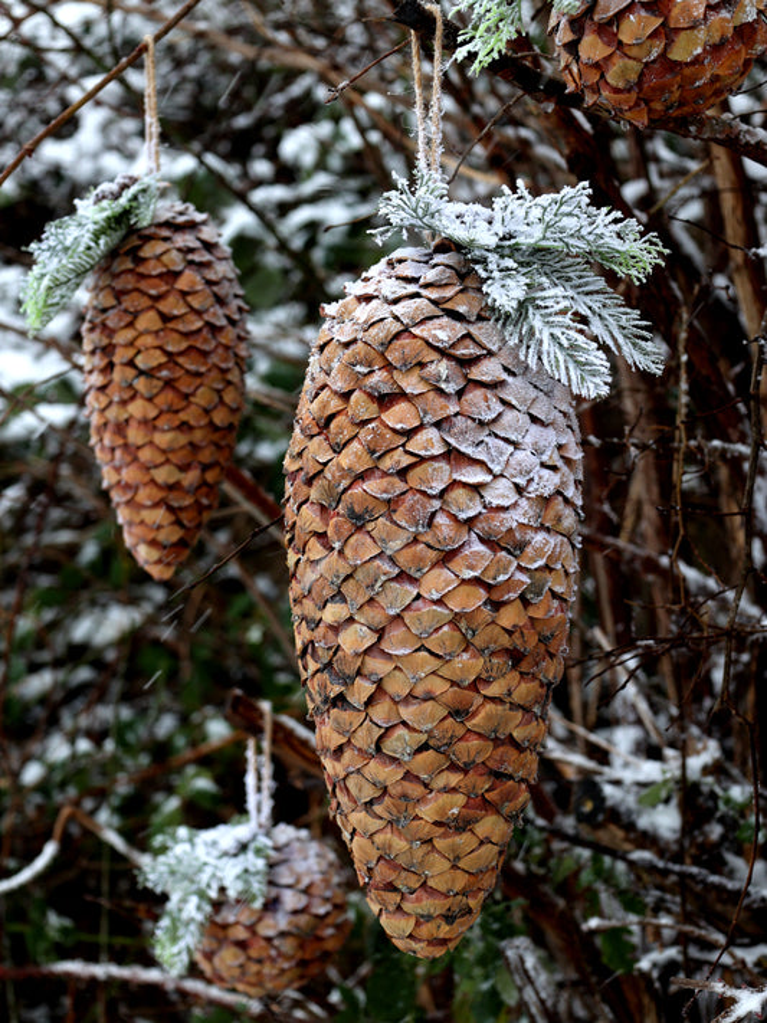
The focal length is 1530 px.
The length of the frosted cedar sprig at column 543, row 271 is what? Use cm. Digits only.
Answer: 11
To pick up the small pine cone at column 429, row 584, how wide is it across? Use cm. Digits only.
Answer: 10
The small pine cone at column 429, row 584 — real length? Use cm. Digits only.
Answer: 24
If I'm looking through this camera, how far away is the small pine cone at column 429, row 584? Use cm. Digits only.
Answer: 52
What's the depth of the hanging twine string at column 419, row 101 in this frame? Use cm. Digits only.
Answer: 57
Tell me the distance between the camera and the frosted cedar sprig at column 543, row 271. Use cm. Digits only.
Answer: 56
